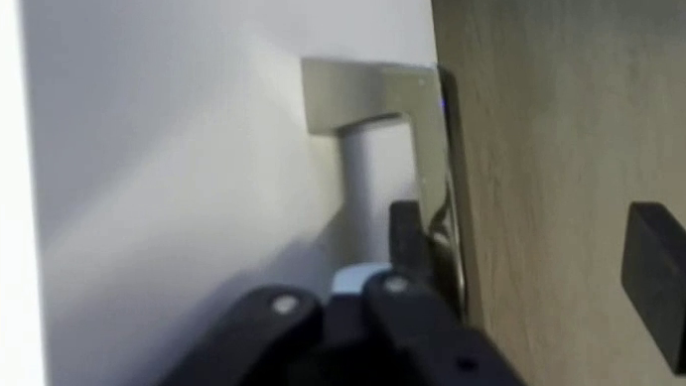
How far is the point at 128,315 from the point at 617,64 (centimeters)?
Approx. 88.8 cm.
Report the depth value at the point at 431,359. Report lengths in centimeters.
Approx. 9.7 cm.
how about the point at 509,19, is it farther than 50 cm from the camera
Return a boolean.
True
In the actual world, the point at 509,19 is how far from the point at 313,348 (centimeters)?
Approx. 91.0 cm.
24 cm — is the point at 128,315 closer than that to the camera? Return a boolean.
True
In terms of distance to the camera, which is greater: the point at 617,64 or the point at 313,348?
The point at 617,64.
